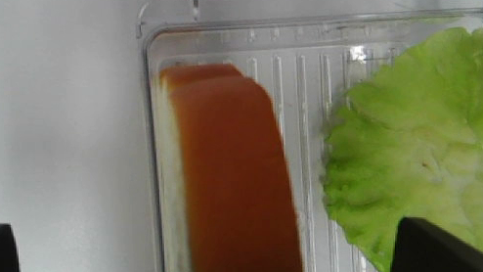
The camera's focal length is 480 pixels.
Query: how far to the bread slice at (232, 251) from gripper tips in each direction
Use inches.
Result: right 0.2 in, up 1.0 in, back 1.4 in
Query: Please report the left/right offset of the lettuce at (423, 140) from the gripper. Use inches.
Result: right 3.7 in
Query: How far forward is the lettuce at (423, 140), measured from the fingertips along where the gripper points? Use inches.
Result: 3.4 in
